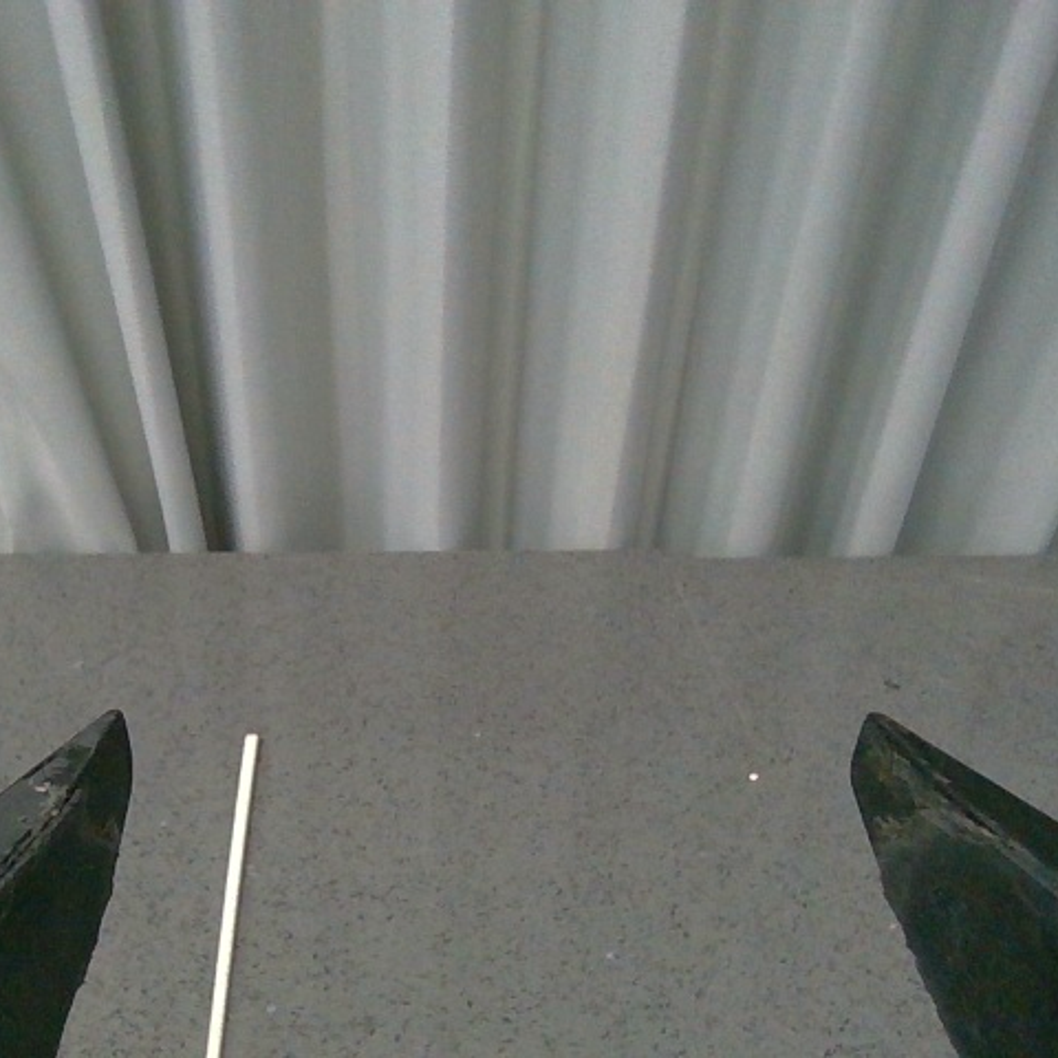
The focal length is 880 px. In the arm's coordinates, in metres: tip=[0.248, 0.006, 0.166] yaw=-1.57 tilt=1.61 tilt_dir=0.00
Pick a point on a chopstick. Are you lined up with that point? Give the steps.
Chopstick: at (228, 907)
Spot straight below the gripper: below the picture
Gap right in the picture ~ -0.096 m
Gap up in the picture ~ 0.203 m
Picture right, in the arm's axes = (cos(yaw), sin(yaw)) = (cos(-1.57), sin(-1.57)) = (0.001, -1.000)
Picture up, in the arm's axes = (-sin(yaw), cos(yaw)) = (1.000, 0.001)
Move = gap right * picture right + gap up * picture up = -0.096 * (0.001, -1.000) + 0.203 * (1.000, 0.001) = (0.203, 0.096) m
New position = tip + move = (0.248, 0.006) + (0.203, 0.096) = (0.451, 0.102) m
Length of the move = sqrt(0.203**2 + 0.096**2) = 0.225 m
Lined up (within 0.02 m)? 0.225 >= 0.02, so no
